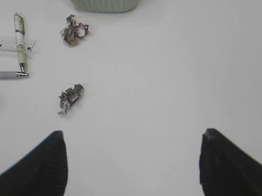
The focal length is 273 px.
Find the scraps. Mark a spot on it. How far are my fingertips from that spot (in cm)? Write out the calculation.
Where the fingertips would meet: pixel (132, 137), depth ≈ 12.1 cm
Scraps: pixel (70, 96), depth ≈ 38.8 cm
Ahead = object depth − fingertip depth = 38.8 − 12.1 = 26.7 cm
Right of the fingertips ≈ -9.1 cm
Down from the fingertips ≈ -0.3 cm
Total distance = √(ahead² + right² + down²) = √(26.7² + (-9.1)² + (-0.3)²) = 28.2 cm
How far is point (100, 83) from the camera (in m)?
0.42
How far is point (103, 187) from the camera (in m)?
0.33
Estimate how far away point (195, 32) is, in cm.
47.7
